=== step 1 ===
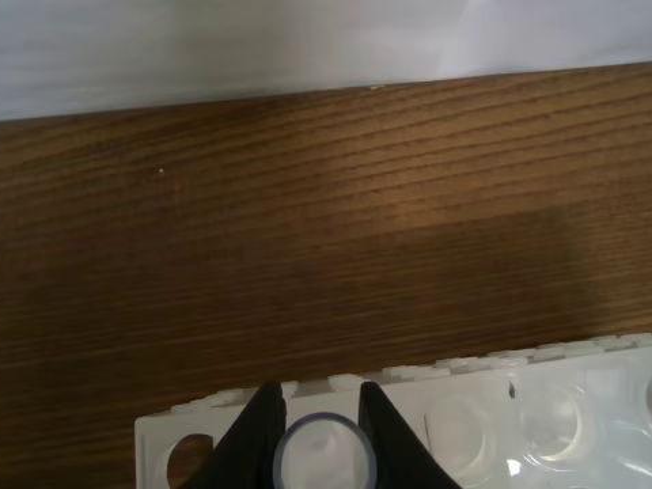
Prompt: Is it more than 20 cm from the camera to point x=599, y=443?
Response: no

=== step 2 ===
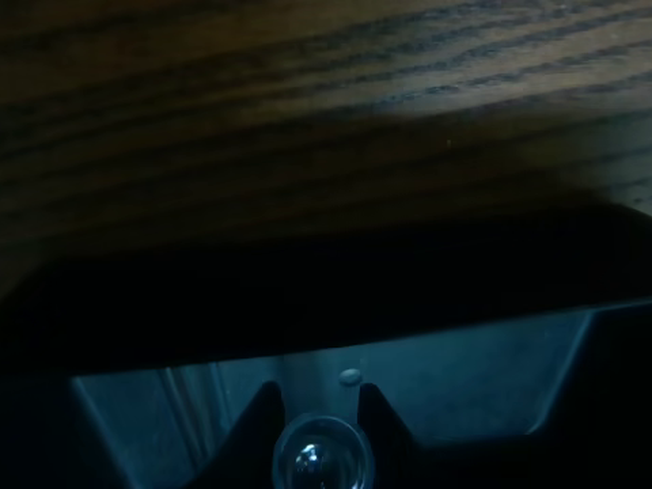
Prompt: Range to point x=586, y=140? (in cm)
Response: 11.1 cm

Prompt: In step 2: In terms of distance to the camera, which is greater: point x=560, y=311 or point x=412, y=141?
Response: point x=412, y=141

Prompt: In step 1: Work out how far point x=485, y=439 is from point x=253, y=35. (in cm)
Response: 18.2 cm

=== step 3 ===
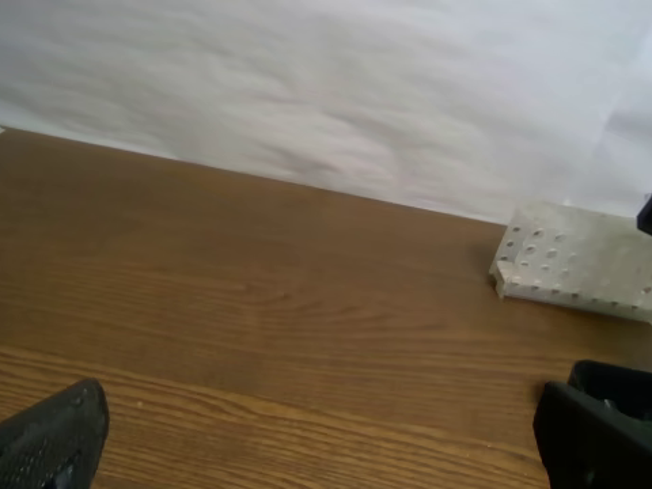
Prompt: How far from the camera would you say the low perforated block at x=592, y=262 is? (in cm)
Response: 45.6 cm

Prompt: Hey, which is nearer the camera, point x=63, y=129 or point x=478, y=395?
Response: point x=478, y=395

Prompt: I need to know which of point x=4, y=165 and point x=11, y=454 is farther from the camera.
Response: point x=4, y=165

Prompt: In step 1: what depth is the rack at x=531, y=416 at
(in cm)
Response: 11.5 cm

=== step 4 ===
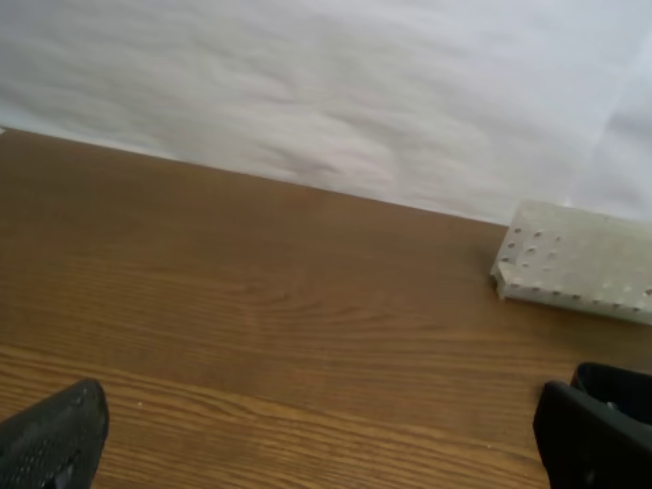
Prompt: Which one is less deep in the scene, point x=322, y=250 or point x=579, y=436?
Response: point x=579, y=436

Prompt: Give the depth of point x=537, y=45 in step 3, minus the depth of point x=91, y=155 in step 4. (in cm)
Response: -8.2 cm

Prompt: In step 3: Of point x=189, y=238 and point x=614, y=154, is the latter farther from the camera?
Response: yes

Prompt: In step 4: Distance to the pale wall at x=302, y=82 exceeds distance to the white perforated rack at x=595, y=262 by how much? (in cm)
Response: 10.9 cm

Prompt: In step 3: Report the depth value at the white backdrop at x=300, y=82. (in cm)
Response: 56.5 cm

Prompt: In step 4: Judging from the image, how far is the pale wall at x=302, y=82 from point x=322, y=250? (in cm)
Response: 22.6 cm

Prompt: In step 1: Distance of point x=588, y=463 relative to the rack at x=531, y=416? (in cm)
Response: 1.7 cm

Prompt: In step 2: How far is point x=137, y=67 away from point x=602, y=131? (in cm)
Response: 10.9 cm

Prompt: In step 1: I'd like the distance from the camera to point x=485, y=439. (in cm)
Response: 11.4 cm

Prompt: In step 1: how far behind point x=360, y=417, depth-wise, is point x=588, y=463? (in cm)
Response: 2.9 cm

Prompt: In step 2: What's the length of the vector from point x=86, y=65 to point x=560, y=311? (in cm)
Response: 9.8 cm

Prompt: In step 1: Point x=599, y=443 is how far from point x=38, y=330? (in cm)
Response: 22.1 cm

